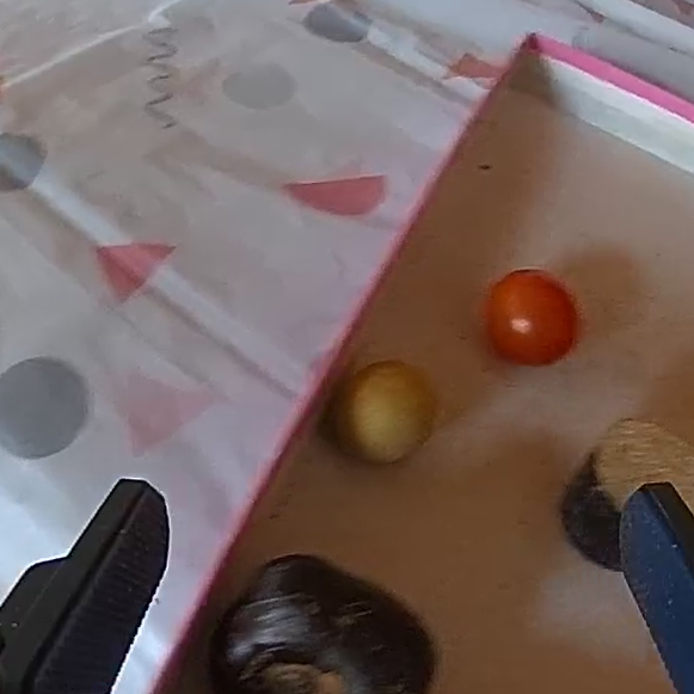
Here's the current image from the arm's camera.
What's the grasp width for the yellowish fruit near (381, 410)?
The yellowish fruit near (381, 410): about 2.7 centimetres.
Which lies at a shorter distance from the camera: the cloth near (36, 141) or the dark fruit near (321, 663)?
The nearer one is the dark fruit.
